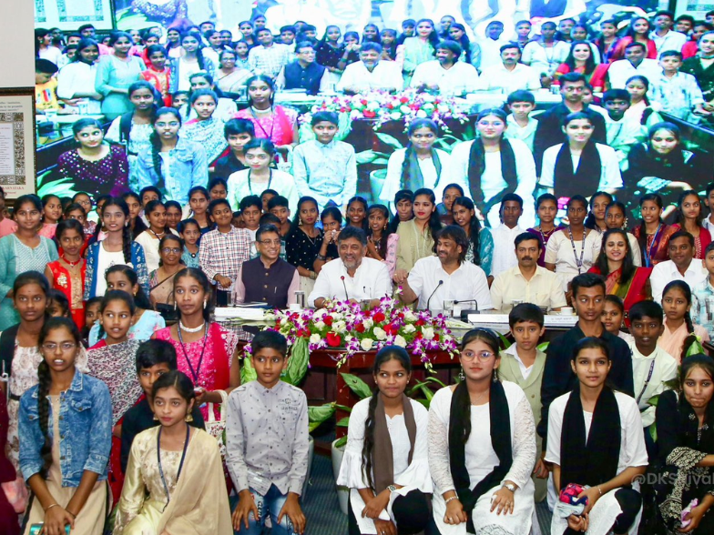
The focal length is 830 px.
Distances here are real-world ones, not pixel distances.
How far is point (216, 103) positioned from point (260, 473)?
16.6 feet

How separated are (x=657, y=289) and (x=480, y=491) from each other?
2.26m

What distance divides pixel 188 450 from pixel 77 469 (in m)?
0.56

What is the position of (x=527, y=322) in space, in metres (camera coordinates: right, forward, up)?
(0.80, 3.91, -0.26)

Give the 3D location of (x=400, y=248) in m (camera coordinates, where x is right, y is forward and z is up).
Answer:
(0.33, 6.38, 0.14)

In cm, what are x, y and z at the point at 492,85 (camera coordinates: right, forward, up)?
(127, 785, 172)

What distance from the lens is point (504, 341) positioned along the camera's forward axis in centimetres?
435

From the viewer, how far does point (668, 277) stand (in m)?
5.09

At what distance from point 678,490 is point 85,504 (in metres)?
2.44

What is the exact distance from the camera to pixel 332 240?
6.48m

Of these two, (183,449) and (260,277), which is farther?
(260,277)

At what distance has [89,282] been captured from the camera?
16.6ft

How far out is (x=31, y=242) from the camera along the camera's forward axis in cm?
514

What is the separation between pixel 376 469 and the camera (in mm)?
3431

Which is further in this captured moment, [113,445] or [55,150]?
[55,150]

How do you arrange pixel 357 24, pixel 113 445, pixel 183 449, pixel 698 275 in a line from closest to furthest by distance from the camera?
1. pixel 183 449
2. pixel 113 445
3. pixel 698 275
4. pixel 357 24

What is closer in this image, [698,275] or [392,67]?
[698,275]

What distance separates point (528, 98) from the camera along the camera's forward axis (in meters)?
7.82

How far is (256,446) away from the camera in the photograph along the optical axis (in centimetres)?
361

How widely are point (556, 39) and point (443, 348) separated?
15.0ft

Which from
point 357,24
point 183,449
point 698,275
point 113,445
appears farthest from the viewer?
point 357,24

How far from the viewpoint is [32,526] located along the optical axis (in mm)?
3230

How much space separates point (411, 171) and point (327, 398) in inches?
141
